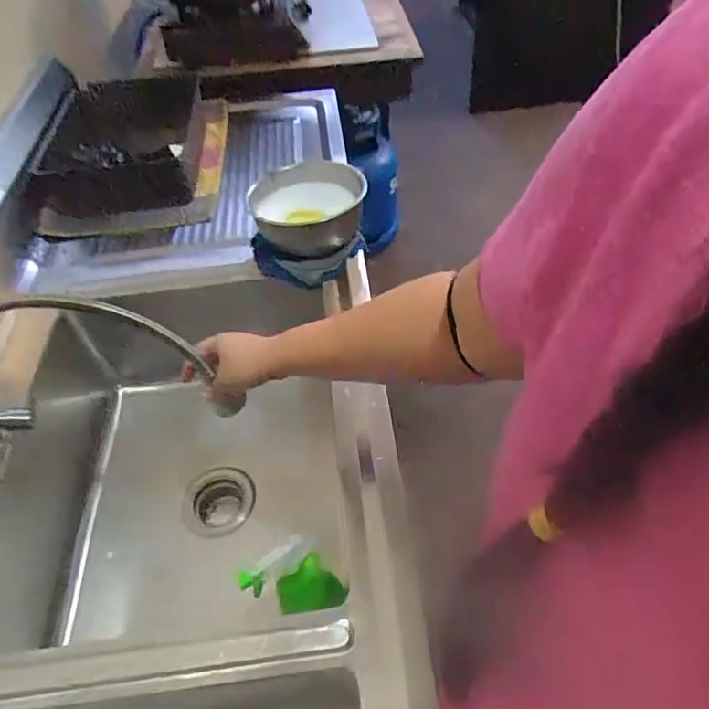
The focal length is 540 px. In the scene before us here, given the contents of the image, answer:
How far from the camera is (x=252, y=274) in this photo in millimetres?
851

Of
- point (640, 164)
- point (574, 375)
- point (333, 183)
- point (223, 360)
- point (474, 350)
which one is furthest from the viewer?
point (333, 183)

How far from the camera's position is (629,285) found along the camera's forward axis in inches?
7.66

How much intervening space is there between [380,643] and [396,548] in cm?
11.4

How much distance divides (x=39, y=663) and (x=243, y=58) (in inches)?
60.43

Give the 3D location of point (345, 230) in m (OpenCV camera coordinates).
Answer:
(-0.014, -0.193, 0.846)

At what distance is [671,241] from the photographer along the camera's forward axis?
0.18m

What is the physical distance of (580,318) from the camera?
21.4 cm

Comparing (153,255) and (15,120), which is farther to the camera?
(15,120)

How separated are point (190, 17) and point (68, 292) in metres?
0.97

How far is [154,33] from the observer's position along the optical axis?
5.031 feet

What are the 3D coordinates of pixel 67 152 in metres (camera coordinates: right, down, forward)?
(-0.518, -0.365, 0.983)

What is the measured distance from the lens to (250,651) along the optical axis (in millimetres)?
509

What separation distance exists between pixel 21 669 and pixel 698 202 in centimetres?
64.5

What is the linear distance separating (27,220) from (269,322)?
0.46m

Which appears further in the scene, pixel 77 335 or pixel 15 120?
pixel 15 120

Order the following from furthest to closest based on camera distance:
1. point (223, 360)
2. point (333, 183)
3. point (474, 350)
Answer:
point (333, 183)
point (223, 360)
point (474, 350)

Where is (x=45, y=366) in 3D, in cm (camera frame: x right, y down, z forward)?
(-52.0, 2.0, 92.2)

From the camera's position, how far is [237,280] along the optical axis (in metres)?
0.85

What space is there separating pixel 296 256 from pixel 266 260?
0.05 meters

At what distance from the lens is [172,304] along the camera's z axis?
0.86 metres

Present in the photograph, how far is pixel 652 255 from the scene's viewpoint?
7.30 inches

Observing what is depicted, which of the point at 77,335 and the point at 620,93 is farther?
the point at 77,335
